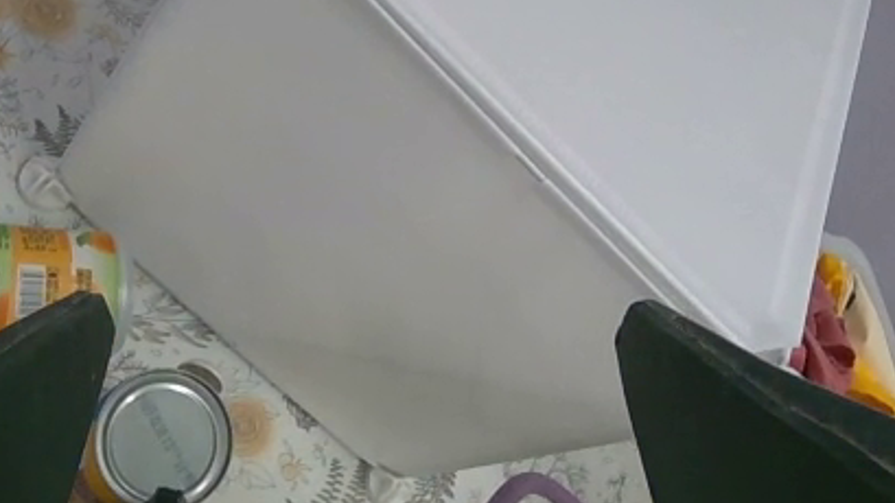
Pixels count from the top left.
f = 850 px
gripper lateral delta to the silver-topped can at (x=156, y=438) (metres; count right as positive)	-0.094
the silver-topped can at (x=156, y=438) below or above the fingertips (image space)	below
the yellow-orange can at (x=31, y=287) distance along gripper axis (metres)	0.167
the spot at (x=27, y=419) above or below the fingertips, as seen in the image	below
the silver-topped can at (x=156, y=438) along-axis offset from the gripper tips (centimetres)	8.1
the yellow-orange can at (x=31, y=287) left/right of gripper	left
